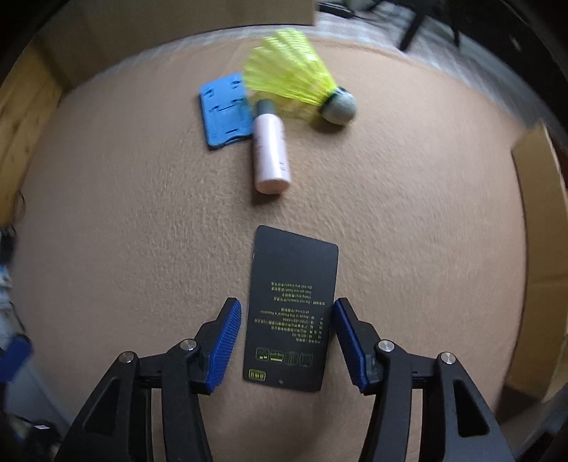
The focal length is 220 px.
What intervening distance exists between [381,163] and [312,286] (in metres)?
0.10

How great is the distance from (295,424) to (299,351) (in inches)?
2.57

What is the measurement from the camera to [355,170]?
14.7cm

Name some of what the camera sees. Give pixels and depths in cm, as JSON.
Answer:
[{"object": "black card", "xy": [293, 309], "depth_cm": 13.5}, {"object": "bench", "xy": [107, 213], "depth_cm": 16.0}]

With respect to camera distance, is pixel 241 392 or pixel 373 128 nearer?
pixel 241 392

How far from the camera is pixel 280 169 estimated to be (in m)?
0.13

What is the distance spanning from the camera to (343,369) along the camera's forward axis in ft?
0.42

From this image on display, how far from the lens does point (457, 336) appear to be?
124 mm

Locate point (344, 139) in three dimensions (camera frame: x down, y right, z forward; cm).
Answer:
(-8.3, 4.6, 15.2)

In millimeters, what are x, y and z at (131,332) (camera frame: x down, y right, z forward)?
(73, -131, 143)

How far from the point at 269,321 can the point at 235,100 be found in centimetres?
18.1

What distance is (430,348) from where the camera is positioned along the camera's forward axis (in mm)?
125

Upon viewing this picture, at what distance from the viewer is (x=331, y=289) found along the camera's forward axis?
0.14m

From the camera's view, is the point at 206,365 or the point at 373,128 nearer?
the point at 206,365

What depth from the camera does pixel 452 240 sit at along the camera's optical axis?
0.14 m

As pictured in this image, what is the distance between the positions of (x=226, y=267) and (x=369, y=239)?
0.322 ft

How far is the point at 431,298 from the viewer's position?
0.429 feet

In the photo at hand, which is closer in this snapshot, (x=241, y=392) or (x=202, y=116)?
(x=241, y=392)
